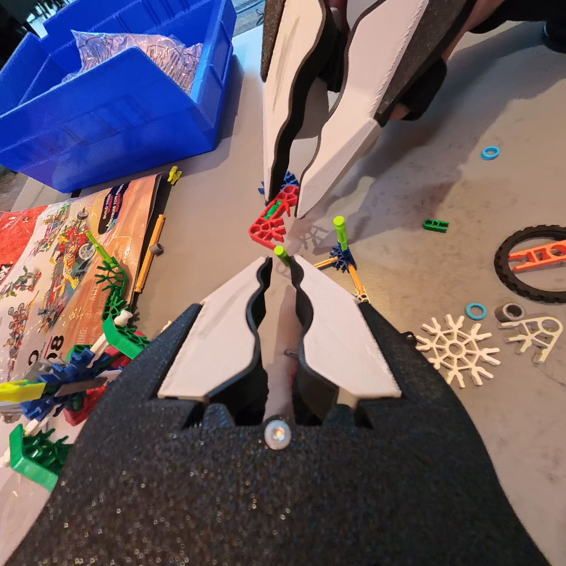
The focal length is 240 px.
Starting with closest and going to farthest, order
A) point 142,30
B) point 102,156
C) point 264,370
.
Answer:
point 264,370 < point 102,156 < point 142,30

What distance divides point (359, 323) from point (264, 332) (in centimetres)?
10.1

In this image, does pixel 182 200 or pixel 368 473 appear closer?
pixel 368 473

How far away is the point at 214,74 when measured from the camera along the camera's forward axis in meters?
0.243

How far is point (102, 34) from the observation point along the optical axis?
0.287 m

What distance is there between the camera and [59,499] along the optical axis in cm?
4.5

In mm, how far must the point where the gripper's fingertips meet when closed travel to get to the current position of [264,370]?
79

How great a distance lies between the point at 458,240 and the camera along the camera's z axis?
0.153 m

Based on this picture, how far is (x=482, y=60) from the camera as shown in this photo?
19.1cm

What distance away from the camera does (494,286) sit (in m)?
0.138

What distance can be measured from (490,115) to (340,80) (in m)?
0.120

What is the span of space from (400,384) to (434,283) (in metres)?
0.108

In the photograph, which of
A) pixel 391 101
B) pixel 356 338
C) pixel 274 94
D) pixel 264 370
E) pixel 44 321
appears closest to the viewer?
pixel 356 338

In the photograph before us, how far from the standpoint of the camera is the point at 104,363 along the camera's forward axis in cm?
13.4

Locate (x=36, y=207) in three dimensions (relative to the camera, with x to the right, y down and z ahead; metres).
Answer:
(-0.383, -0.116, 0.369)

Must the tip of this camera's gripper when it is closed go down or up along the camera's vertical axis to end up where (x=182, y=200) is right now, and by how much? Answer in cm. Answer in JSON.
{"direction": "up", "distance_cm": 7.5}

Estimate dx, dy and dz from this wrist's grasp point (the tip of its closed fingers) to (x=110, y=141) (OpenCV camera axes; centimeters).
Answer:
(-18.8, -13.8, 10.7)

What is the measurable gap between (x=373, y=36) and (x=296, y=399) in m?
0.190

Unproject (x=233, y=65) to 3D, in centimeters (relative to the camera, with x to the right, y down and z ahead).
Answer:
(-6.6, -29.1, 31.8)

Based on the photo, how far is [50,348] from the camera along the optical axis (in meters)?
0.227

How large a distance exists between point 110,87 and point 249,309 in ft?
0.807

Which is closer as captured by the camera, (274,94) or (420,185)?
(274,94)

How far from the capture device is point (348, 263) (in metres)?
0.167

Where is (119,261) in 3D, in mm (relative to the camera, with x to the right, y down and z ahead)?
(-158, -21, 231)

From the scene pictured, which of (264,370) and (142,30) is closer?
(264,370)

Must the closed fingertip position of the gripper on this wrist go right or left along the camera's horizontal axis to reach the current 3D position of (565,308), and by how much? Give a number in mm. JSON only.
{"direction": "right", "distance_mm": 147}
